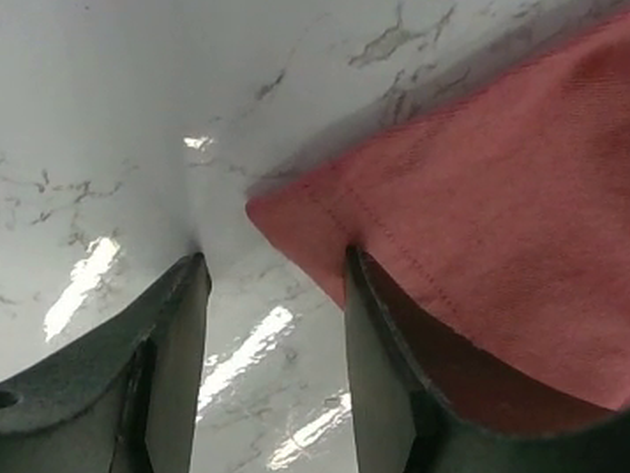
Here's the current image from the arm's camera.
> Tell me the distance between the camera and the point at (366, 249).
6.0 inches.
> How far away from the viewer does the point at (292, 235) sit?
5.8 inches.
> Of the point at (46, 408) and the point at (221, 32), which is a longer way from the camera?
The point at (221, 32).
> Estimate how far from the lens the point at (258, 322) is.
6.5 inches.
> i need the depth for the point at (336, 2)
4.5 inches.
